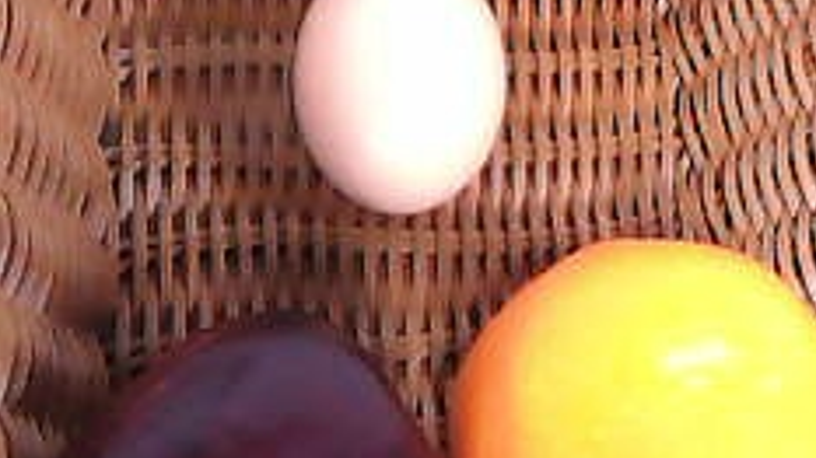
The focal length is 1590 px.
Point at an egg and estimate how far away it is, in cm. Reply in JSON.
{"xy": [397, 54], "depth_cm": 31.5}
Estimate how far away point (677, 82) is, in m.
0.378
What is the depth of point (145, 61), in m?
0.340
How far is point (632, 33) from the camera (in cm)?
38.2
